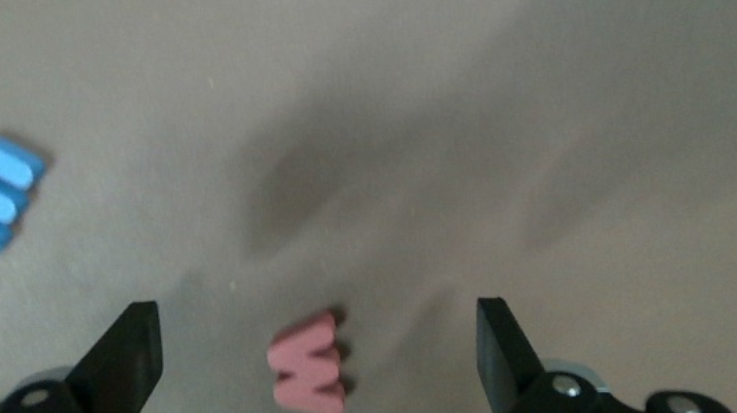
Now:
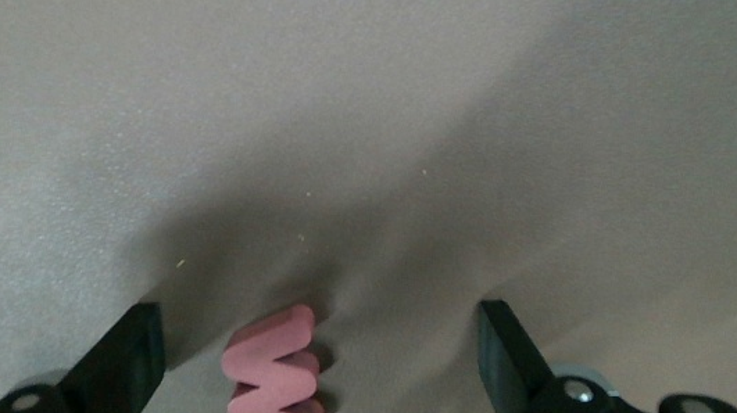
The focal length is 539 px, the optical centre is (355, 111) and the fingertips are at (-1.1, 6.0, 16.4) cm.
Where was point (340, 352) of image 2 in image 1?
[357, 346]
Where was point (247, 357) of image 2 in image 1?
[285, 353]
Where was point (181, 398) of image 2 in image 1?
[237, 385]
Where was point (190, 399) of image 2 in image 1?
[245, 384]
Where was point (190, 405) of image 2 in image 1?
[245, 388]
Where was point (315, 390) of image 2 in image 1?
[338, 376]
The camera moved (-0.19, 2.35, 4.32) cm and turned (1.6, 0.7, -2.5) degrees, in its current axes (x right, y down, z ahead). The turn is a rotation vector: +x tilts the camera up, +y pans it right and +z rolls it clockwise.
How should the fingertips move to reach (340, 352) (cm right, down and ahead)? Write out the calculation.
Match in image 1: (357, 346)
Lens distortion: small
Corrected for the turn = (357, 346) rotated by (-1.6, -0.7, 2.5) degrees = (340, 364)
Disparity in y = 364 − 352 = 12 px
Pixels from centre = 364 − 111 = 253 px
Depth = (focal length × move down − pixels from centre × move ahead) / disparity = (539 × 2.35 − 253 × 4.32) / 12 = (1266.65 − 1092.96) / 12 = 173.69 / 12 = 14.5 cm
Right of the camera = (x − centre x) × depth / focal length = (340 − 355) × 14.5 / 539 = -0.4 cm
Down from the camera = (y − centre y) × depth / focal length = (352 − 111) × 14.5 / 539 = 6.5 cm
Offset = (right, down, depth) − fingertips = (-0.4, 6.5, 14.5) − (-1.1, 6.0, 16.4) = (0.7, 0.5, -1.9) cm
Between the fingers? yes
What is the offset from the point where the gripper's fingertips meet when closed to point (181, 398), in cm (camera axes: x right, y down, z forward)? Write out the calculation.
Match in image 1: (237, 385)
Lens distortion: small
Corrected for the turn = (237, 385) rotated by (-1.6, -0.7, 2.5) degrees = (216, 399)
Disparity in x = 216 − 181 = 35 px
Pixels from centre = 216 − 355 = -139 px
Depth = (focal length × move right − pixels from centre × move ahead) / disparity = (539 × (-0.19) − (-139) × 4.32) / 35 = (-102.41 − (-600.48)) / 35 = 498.07 / 35 = 14.2 cm
Right of the camera = (x − centre x) × depth / focal length = (181 − 355) × 14.2 / 539 = -4.6 cm
Down from the camera = (y − centre y) × depth / focal length = (398 − 111) × 14.2 / 539 = 7.6 cm
Offset = (right, down, depth) − fingertips = (-4.6, 7.6, 14.2) − (-1.1, 6.0, 16.4) = (-3.5, 1.6, -2.2) cm
Between the fingers? maybe
